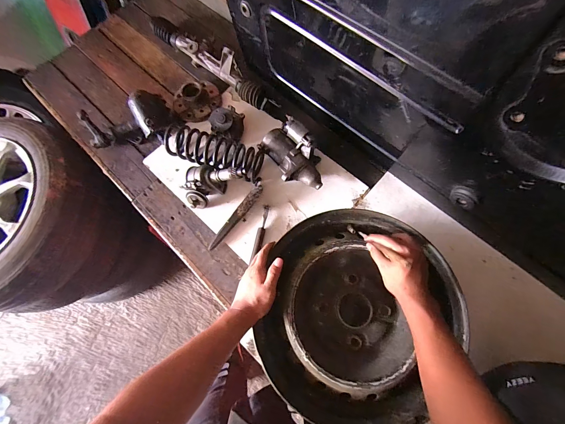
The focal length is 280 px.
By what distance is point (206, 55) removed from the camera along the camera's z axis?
2.770 feet

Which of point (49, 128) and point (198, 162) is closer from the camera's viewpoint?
point (198, 162)

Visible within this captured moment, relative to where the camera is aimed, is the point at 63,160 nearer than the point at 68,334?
Yes

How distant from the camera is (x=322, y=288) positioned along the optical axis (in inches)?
20.99

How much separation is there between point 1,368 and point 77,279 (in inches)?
33.39

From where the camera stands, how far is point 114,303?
131.5cm

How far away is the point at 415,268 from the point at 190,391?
373 millimetres

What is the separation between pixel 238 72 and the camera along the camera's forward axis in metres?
0.821

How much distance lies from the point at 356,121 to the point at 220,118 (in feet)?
1.242

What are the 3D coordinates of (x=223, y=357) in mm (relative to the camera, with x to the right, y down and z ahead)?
(-86, 213, 409)

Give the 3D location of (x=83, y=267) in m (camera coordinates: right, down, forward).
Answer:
(-0.625, 0.175, 0.885)

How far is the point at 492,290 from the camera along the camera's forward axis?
64.9 cm

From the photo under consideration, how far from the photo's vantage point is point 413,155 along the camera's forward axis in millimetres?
738

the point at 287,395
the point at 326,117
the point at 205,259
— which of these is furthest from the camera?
the point at 326,117

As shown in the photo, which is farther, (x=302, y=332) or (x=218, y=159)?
(x=218, y=159)

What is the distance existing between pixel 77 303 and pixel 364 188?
4.549 feet

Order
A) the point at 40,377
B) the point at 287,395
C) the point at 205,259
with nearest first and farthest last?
the point at 287,395 → the point at 205,259 → the point at 40,377

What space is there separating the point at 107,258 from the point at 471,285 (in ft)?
3.596

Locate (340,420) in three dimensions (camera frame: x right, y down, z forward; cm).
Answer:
(9.4, 33.8, 45.4)

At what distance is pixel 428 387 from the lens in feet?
1.234

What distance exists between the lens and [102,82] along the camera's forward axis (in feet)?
2.958

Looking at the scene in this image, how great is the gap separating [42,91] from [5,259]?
0.549 metres

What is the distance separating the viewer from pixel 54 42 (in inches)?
52.82
